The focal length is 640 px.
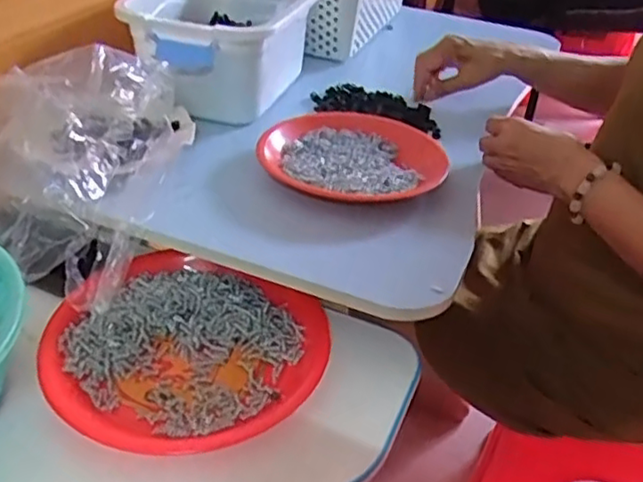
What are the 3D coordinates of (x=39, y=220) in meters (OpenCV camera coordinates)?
(-0.251, -0.018, 0.572)

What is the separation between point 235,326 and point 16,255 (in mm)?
206

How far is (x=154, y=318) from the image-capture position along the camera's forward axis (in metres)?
0.558

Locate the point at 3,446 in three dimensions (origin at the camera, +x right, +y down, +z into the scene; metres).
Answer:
(-0.225, 0.146, 0.454)

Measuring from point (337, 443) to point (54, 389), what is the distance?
0.220m

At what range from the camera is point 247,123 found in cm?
79.3

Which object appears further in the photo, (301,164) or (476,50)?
(476,50)

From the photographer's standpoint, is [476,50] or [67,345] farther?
[476,50]

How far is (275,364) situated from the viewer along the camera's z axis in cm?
54.4

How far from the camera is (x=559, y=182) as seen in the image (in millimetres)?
664

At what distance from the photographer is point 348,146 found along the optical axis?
72.7 centimetres

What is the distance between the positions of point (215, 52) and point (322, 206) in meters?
0.248

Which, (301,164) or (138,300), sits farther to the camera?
(301,164)

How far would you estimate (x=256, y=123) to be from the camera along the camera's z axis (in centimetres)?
79.5

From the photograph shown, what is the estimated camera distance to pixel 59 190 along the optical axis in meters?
0.599

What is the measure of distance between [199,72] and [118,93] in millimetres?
154

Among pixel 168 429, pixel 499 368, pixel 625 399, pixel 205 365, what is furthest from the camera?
pixel 499 368

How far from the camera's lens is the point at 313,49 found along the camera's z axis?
100.4cm

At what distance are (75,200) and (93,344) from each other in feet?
0.450

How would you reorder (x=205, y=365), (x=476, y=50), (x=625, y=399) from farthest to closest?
(x=476, y=50) > (x=625, y=399) > (x=205, y=365)

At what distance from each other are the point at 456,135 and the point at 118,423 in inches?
20.96

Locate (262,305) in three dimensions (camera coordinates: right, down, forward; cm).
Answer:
(-5.4, 5.9, 58.3)

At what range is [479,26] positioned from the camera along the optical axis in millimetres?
1255
